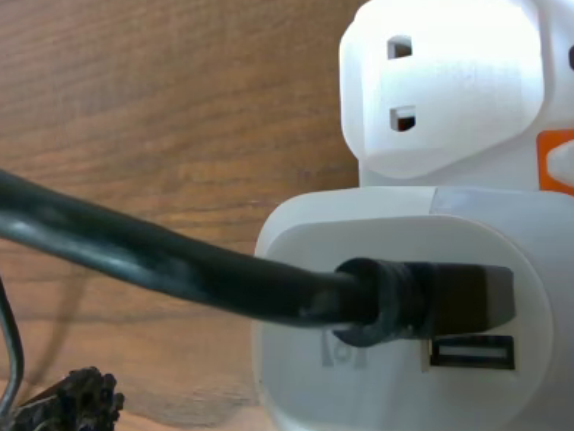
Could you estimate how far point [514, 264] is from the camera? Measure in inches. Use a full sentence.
Relative to the camera, point [514, 264] sits at a depth of 2.8 in.
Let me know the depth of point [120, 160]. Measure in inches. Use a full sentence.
The distance from the camera to point [120, 160] is 7.8 in.
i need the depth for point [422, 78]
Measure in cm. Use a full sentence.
Seen from the camera, point [422, 78] lies at a depth of 11.1 cm.
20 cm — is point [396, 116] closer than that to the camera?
yes
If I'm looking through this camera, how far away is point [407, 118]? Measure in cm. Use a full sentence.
Point [407, 118] sits 11.2 cm from the camera.
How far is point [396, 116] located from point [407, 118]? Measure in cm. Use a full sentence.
Measured in 3D, the distance from point [396, 116] to point [407, 118] is 0.3 cm.
